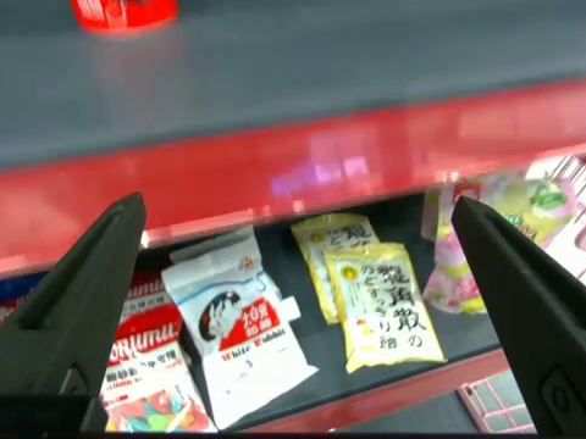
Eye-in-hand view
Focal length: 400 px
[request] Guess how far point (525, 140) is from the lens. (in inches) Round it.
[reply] 8 in
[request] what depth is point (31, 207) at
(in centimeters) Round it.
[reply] 15 cm
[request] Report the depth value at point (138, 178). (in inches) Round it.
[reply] 6 in
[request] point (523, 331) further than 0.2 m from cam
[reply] no
